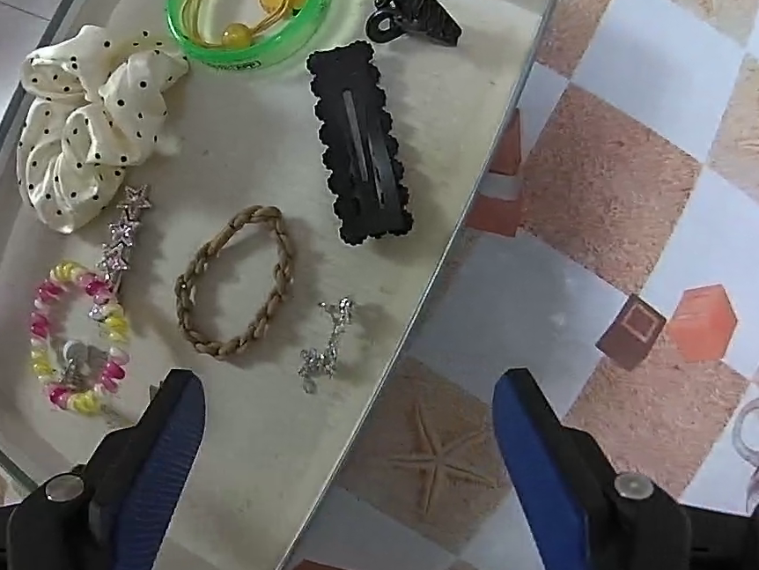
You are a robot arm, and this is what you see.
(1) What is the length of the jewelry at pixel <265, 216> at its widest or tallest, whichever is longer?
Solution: 6.6 cm.
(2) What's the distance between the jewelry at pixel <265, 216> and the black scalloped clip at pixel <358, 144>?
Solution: 4.7 cm.
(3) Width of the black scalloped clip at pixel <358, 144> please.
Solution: 2.8 cm.
